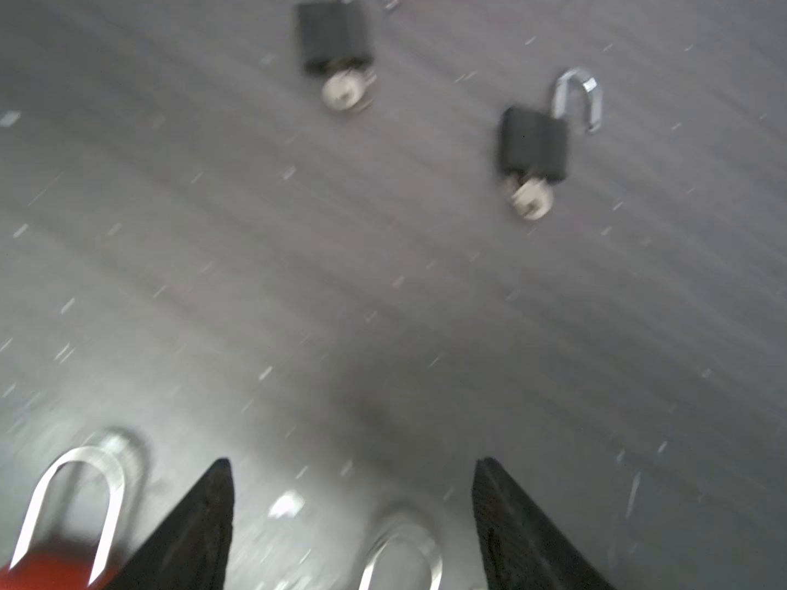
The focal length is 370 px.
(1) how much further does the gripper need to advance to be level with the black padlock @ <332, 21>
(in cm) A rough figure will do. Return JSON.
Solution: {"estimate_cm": 14}
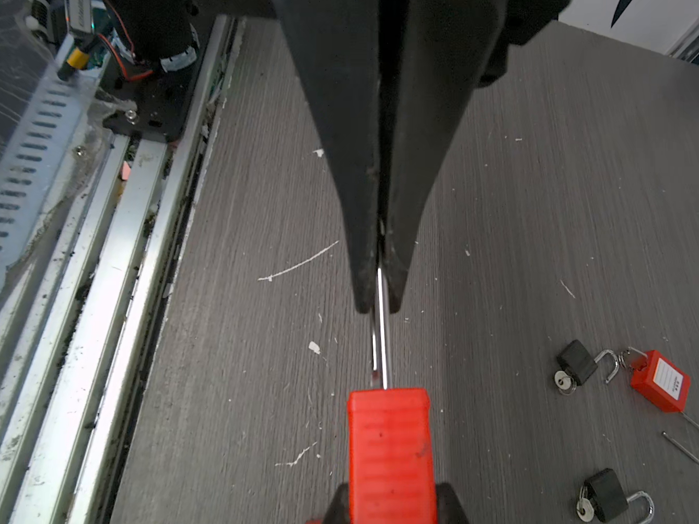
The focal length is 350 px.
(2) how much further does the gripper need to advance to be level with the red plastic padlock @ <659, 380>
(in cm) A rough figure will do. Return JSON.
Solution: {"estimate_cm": 21}
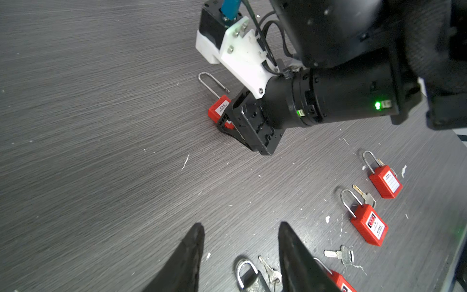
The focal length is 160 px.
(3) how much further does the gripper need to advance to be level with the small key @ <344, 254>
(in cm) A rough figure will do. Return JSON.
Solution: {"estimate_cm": 9}
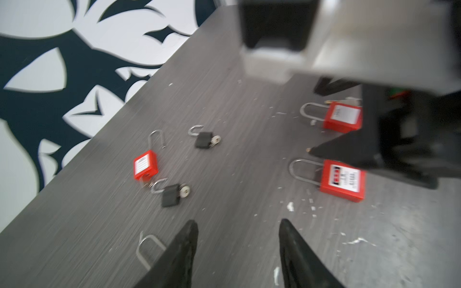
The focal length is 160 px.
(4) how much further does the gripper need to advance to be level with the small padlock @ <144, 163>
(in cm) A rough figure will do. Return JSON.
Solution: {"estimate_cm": 20}
